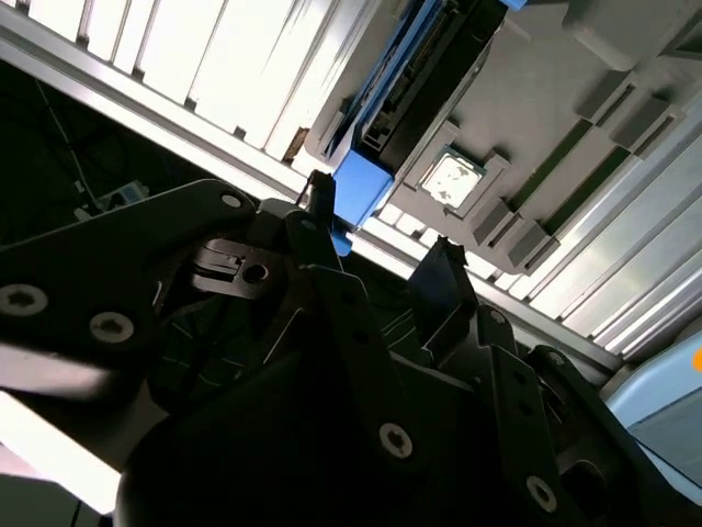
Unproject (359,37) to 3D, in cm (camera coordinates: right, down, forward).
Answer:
(0.7, -14.8, 28.6)

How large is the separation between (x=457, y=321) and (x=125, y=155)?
4.198 ft

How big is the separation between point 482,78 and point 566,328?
0.798 ft

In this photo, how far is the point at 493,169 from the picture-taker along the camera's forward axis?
310 millimetres

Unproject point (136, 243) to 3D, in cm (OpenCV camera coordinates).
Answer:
(-3.9, -0.3, 7.9)

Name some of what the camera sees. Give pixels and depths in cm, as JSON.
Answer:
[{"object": "disk", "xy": [369, 182], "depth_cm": 17.0}]

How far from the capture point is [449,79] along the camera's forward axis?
15.3 cm

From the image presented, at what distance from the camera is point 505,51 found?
0.279 metres

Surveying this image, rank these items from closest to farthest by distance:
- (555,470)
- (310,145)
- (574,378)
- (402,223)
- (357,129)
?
(555,470) < (574,378) < (357,129) < (310,145) < (402,223)

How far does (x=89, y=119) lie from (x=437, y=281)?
1.288 meters

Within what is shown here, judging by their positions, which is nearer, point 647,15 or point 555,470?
point 555,470

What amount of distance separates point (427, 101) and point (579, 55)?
188mm

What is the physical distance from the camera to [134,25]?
28.8 centimetres

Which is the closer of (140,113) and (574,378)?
(574,378)

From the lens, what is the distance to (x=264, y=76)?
0.987 ft

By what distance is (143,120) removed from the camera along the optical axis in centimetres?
31.8

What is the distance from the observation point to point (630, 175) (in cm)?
32.5

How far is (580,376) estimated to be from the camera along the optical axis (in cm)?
11.4
